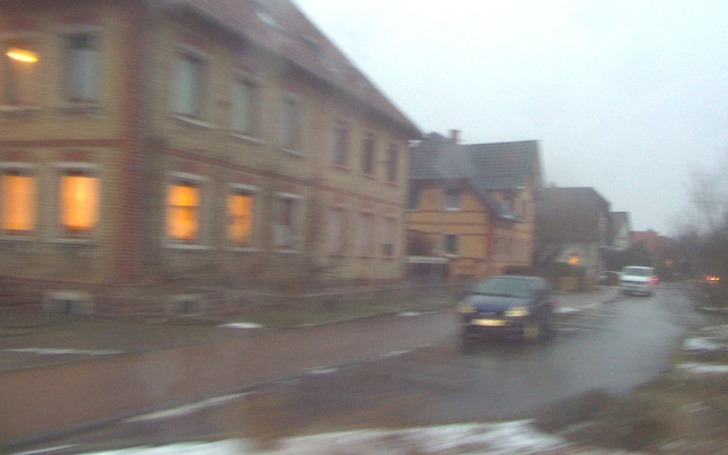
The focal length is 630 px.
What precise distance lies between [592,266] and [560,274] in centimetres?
841

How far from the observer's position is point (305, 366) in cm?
906

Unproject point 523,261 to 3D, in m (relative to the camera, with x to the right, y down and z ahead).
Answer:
(11.25, 2.35, 44.00)

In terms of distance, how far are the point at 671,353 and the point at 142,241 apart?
37.6 feet

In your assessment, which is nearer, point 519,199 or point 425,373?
point 425,373

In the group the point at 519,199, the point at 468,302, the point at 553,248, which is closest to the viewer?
the point at 468,302

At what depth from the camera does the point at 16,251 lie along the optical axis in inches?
589

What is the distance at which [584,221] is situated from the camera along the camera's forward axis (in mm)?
51005

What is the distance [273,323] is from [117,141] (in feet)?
17.1

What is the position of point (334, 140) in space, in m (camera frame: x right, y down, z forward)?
(-1.01, -2.88, 21.94)

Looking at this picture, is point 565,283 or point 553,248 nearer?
point 565,283

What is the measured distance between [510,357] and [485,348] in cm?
213

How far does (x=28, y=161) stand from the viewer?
14.8 metres

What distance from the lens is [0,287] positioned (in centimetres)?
1461

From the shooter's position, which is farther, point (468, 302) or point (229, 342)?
point (468, 302)

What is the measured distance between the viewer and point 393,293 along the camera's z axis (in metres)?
18.3

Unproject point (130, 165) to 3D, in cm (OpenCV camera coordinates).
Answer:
(-513, -130, 1389)

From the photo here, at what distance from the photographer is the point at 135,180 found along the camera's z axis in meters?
13.9

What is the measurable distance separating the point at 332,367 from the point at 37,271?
9.08 m

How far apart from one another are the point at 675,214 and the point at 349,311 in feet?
30.0

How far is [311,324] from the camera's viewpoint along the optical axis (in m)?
14.5

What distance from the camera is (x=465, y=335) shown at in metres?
13.5

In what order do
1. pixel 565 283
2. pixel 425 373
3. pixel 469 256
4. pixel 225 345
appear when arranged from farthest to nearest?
pixel 469 256 → pixel 565 283 → pixel 225 345 → pixel 425 373
